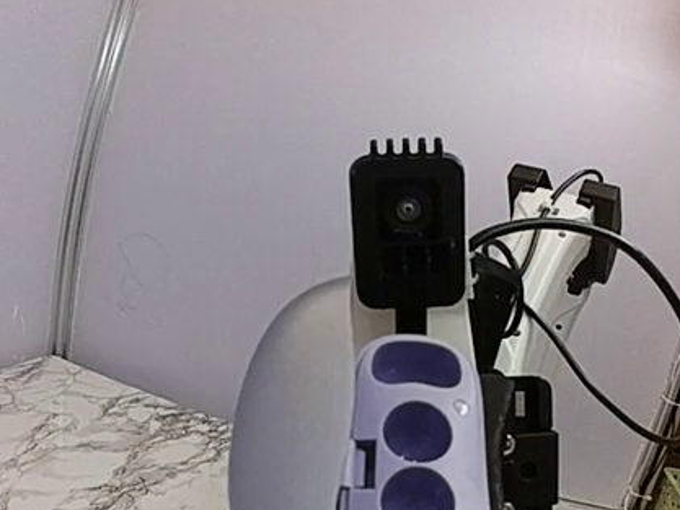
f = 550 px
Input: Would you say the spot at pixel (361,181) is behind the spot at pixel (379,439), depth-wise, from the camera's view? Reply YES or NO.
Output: YES
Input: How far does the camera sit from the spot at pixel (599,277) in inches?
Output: 16.8 inches
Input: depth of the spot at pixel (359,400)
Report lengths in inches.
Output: 3.9 inches
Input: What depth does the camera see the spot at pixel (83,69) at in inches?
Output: 34.0 inches
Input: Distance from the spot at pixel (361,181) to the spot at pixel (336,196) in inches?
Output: 25.1 inches
